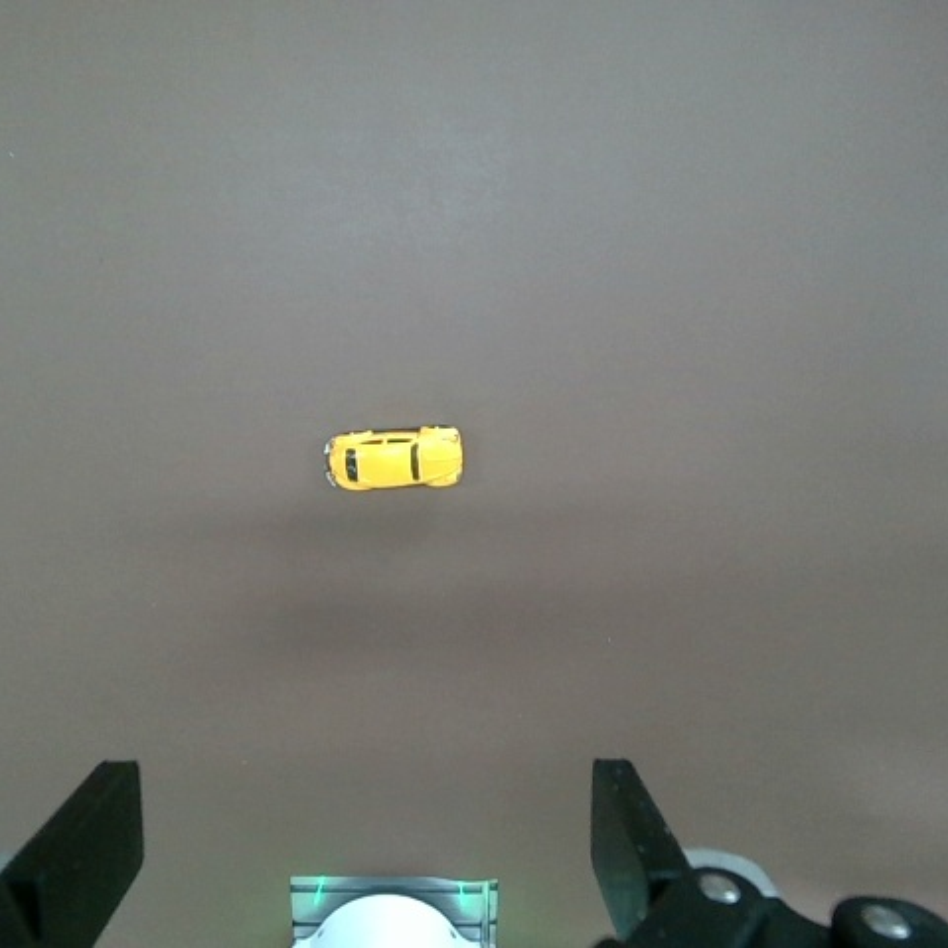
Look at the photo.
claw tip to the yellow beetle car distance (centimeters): 44.0
